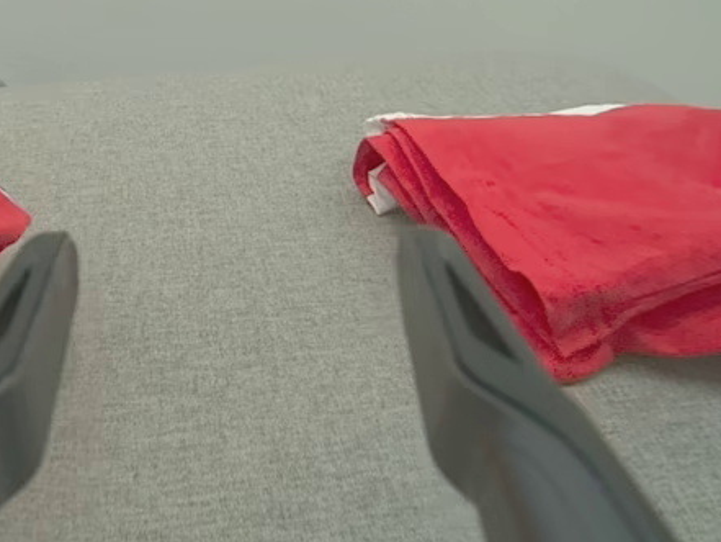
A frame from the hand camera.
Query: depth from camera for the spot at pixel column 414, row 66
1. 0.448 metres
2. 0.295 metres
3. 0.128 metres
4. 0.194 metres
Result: 1. 0.448 metres
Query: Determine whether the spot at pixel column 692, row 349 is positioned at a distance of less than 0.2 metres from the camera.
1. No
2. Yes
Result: 1. No
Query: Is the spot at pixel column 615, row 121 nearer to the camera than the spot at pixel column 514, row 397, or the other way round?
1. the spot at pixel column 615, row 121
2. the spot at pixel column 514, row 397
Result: 2. the spot at pixel column 514, row 397
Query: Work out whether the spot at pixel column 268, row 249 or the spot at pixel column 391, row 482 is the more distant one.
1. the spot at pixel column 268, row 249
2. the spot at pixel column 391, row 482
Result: 1. the spot at pixel column 268, row 249
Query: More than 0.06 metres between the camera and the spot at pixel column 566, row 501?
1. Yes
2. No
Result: 1. Yes
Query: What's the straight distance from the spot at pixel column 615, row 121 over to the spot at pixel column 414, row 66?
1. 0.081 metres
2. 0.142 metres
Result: 2. 0.142 metres
